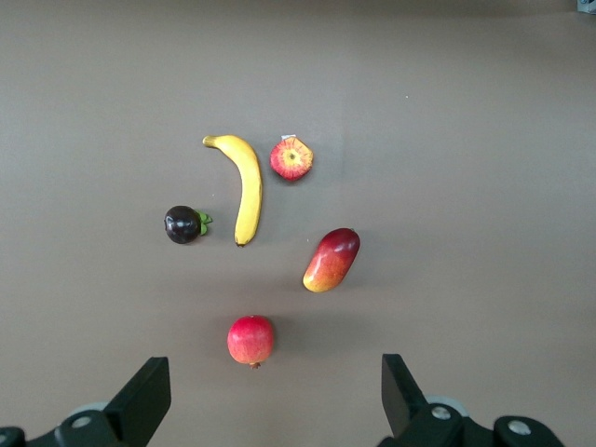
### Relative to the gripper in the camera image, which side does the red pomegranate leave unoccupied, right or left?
Right.

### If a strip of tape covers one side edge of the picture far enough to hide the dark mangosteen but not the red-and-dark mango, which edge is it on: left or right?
Left.

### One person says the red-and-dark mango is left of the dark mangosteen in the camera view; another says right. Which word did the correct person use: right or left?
Right.

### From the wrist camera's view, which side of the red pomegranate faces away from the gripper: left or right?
Left.

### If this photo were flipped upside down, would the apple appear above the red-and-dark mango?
No.

